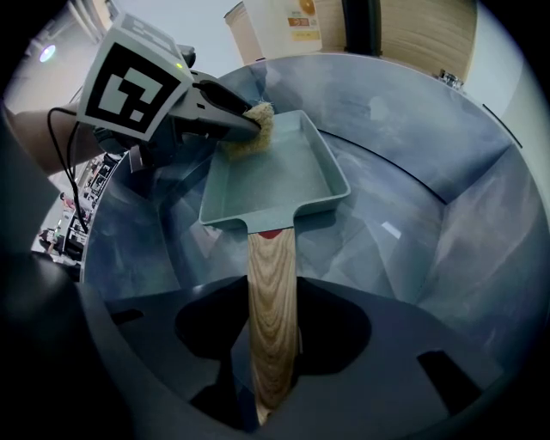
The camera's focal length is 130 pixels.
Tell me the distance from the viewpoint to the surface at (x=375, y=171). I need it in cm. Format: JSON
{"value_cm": 15.4}

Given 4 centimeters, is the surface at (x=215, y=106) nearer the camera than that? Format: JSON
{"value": false}

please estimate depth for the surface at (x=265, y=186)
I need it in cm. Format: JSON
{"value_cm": 18.0}

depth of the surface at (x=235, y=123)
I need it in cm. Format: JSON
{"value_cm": 12.5}

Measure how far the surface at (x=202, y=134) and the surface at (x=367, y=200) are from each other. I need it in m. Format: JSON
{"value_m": 0.207}

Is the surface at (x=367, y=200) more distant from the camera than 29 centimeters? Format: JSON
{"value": false}

